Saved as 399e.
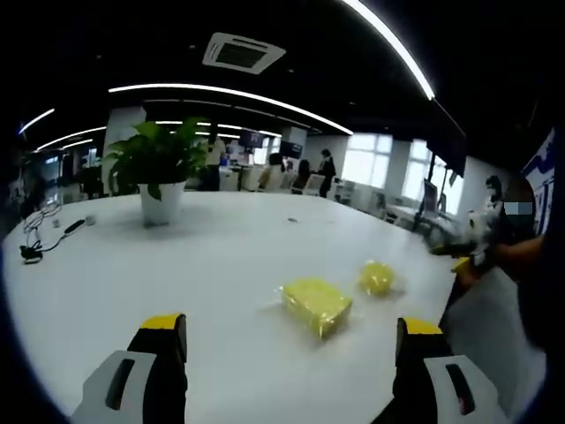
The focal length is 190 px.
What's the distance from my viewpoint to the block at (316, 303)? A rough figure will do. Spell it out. twenty-four centimetres
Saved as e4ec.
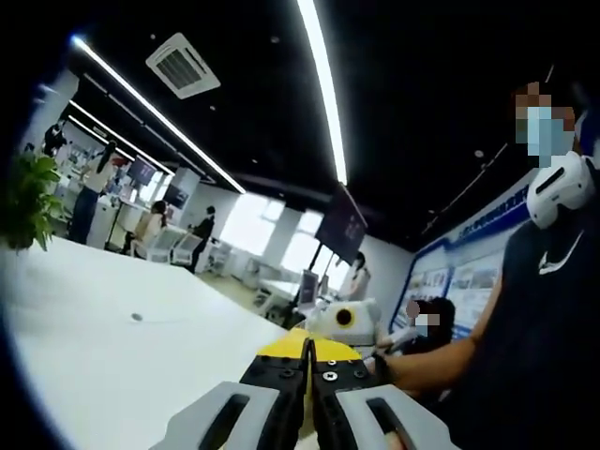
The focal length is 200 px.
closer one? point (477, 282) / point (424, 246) point (477, 282)
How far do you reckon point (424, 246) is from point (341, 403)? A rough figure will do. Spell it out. four hundred forty-one centimetres
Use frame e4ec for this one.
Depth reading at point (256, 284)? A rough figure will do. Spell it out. four hundred fifty-nine centimetres
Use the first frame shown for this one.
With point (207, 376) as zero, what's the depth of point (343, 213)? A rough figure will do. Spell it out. ninety centimetres
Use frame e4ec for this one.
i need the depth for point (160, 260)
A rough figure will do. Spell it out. two hundred twenty-four centimetres
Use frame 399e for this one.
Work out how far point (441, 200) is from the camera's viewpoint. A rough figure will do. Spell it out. one hundred sixty-eight centimetres
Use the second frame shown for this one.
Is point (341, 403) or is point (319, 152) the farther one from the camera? point (319, 152)
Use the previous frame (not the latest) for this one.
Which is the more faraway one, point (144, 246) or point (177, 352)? point (144, 246)
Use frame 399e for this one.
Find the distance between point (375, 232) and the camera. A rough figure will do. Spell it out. seventy-eight centimetres
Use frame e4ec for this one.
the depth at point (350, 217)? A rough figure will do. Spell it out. one hundred twenty-five centimetres
